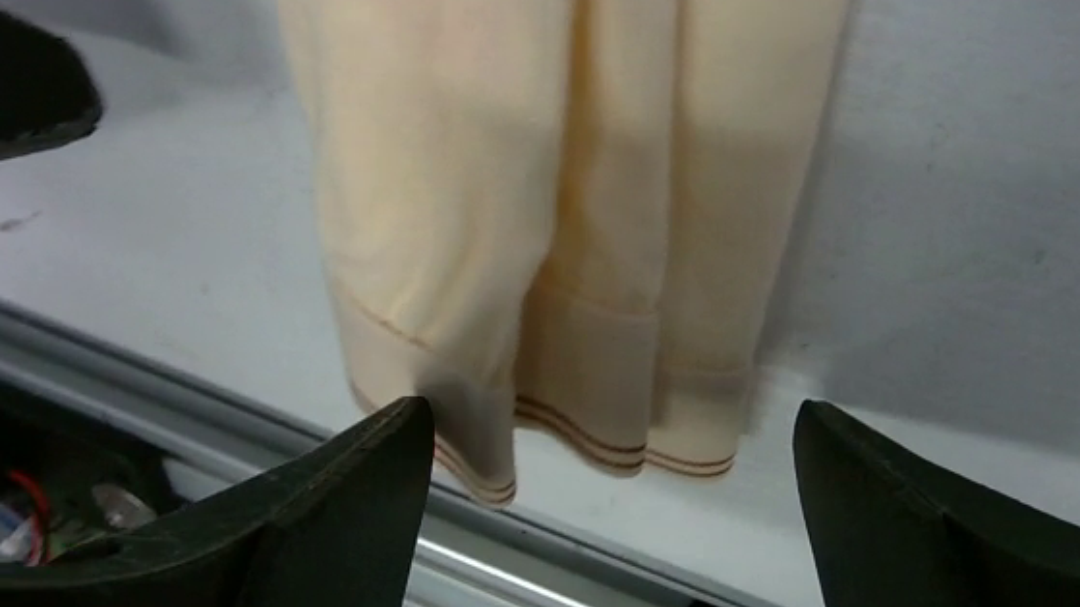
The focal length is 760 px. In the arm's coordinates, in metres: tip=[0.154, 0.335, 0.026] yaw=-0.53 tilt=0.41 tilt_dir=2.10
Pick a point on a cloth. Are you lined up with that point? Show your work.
Cloth: at (561, 51)
Going straight down, the gripper lands at: (608, 388)
Error right in the image ≈ -0.008 m
Error up in the image ≈ 0.067 m
Image right, in the arm's axes = (cos(yaw), sin(yaw)) = (cos(-0.53), sin(-0.53)) = (0.863, -0.506)
Image up, in the arm's axes = (-sin(yaw), cos(yaw)) = (0.506, 0.863)
Move = error right · image right + error up · image up = -0.008 · (0.863, -0.506) + 0.067 · (0.506, 0.863) = (0.027, 0.062) m
New position = tip + move = (0.154, 0.335) + (0.027, 0.062) = (0.181, 0.397) m
Distance to move = √(0.027² + 0.062²) = 0.068 m
Lined up (within 0.02 m)? 0.068 ≥ 0.02, so no
